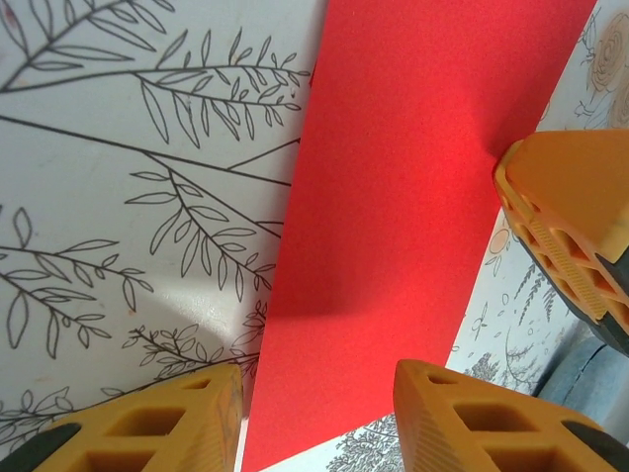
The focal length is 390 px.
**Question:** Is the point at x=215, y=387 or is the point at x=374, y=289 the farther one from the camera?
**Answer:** the point at x=374, y=289

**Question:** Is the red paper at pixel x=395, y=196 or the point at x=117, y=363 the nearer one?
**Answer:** the point at x=117, y=363

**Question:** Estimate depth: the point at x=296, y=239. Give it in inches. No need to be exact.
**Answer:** 4 inches

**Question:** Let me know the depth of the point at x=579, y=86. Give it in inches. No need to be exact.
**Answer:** 6 inches

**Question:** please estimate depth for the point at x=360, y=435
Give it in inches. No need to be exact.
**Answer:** 6 inches

